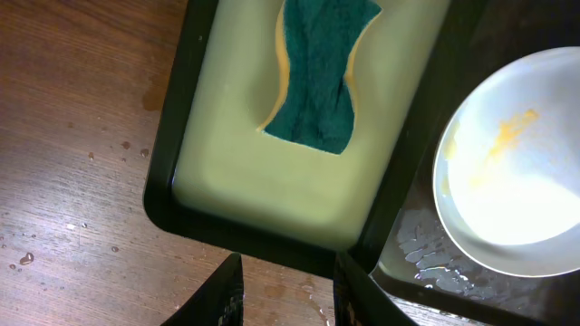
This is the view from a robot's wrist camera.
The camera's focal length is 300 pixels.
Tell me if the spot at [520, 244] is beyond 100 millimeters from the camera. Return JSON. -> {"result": true}
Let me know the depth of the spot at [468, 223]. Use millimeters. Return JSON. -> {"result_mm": 265}
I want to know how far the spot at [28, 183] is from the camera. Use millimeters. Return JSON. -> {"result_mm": 259}
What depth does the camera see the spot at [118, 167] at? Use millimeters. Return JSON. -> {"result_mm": 256}
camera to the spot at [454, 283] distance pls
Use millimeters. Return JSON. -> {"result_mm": 275}
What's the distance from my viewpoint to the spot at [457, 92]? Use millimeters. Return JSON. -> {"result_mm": 244}
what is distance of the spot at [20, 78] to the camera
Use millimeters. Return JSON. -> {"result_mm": 243}
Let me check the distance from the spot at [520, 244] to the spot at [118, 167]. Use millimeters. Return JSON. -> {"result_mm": 370}
